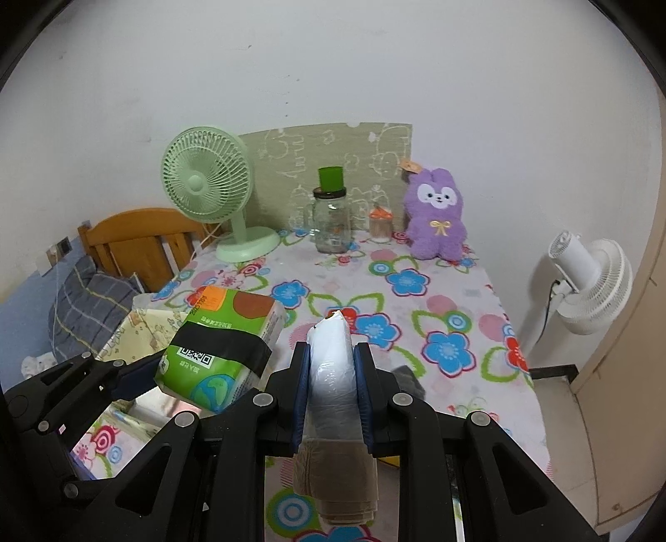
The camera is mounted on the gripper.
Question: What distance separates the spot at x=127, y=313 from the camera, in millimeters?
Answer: In this image, the depth of the spot at x=127, y=313 is roughly 733 millimeters.

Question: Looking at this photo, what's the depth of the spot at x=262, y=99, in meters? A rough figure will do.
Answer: The depth of the spot at x=262, y=99 is 0.50 meters.

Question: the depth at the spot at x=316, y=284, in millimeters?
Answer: The estimated depth of the spot at x=316, y=284 from the camera is 474 millimeters.

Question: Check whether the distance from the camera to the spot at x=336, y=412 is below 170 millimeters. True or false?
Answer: true

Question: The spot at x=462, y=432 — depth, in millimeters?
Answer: In this image, the depth of the spot at x=462, y=432 is roughly 64 millimeters.

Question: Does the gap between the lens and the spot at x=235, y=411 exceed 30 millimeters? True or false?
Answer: true

